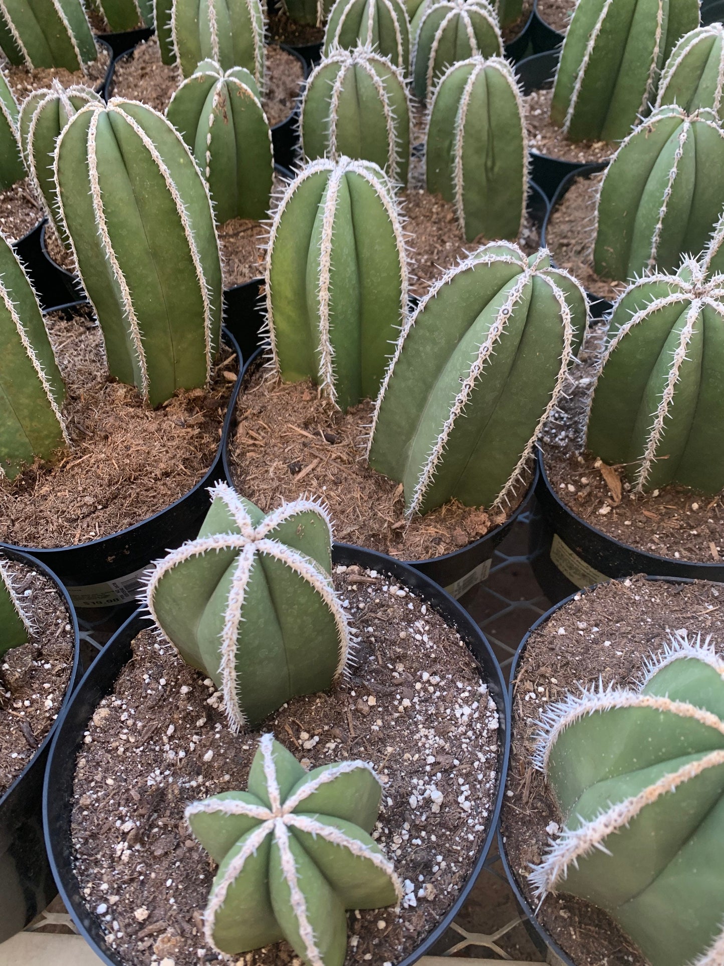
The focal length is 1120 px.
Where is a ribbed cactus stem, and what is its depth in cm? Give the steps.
Location: (479, 148)
Edges: (471, 57), (488, 237)
Size in pixels = sqrt((488 - 471)**2 + (237 - 57)**2) = 181 px
Actual size ~ 11.9 cm
Depth = focal length * actual size / size in pixels = 1120 * 11.9 / 181 = 73.6 cm
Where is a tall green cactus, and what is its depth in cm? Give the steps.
Location: (142, 245)
Edges: (110, 101), (180, 387)
Size in pixels = sqrt((180 - 110)**2 + (387 - 101)**2) = 294 px
Actual size ~ 15.8 cm
Depth = focal length * actual size / size in pixels = 1120 * 15.8 / 294 = 60.2 cm
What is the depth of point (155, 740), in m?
0.53
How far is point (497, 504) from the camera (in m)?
0.60
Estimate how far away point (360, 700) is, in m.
0.54
